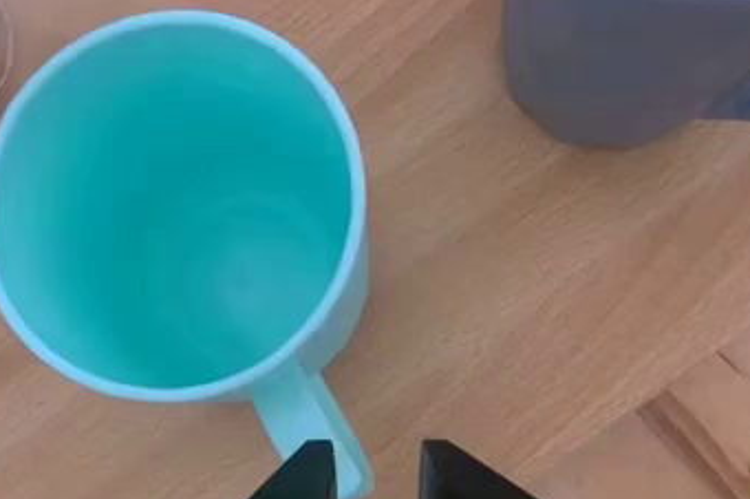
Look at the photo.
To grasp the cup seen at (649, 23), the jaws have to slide right.
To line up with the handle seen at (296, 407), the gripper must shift left.
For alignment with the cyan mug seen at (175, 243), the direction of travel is left.
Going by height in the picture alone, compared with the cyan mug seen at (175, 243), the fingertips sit lower.
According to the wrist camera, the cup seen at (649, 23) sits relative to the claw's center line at 6.7 cm up.
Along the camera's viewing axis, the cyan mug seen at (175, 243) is 23.1 cm out.
